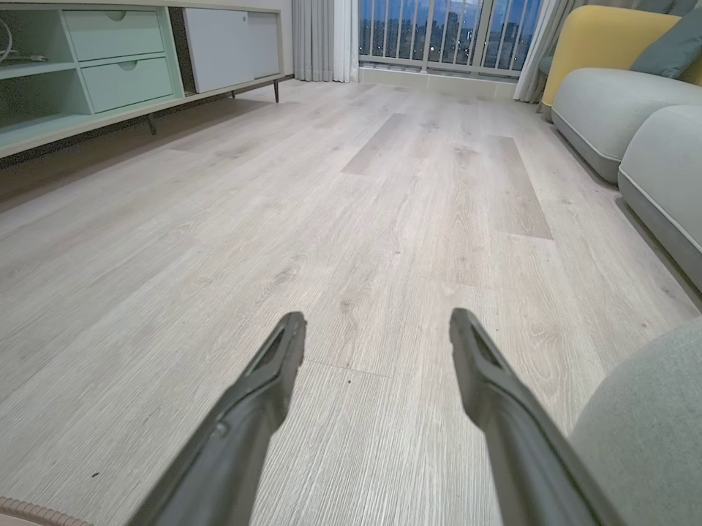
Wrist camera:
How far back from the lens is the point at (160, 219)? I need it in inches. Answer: I'd estimate 42.0 inches.
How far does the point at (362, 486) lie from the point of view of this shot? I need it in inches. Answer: About 18.3 inches.
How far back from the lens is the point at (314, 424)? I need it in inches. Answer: 21.3 inches, roughly.
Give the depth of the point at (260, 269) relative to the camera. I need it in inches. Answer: The point at (260, 269) sits about 34.4 inches away.
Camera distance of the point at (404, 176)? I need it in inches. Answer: 56.3 inches.
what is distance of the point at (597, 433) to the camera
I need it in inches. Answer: 11.8 inches from the camera.
